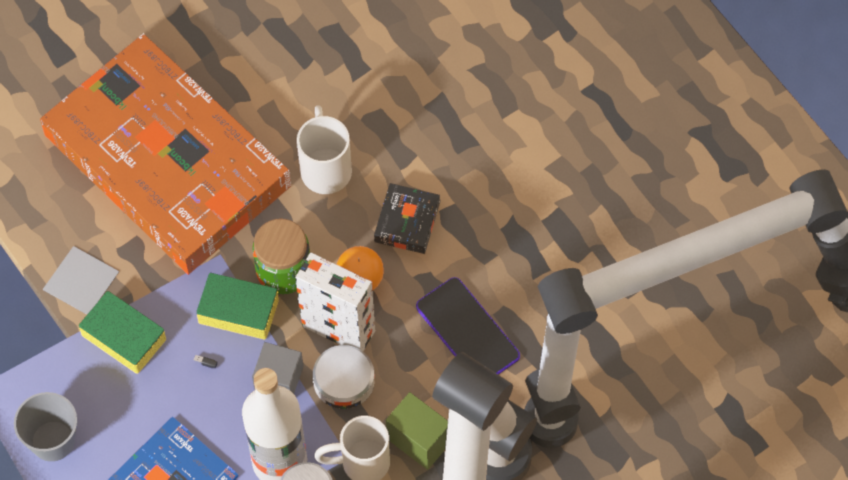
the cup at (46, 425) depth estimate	3.83 m
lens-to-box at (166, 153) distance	3.95 m
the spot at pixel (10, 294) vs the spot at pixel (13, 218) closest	the spot at pixel (13, 218)
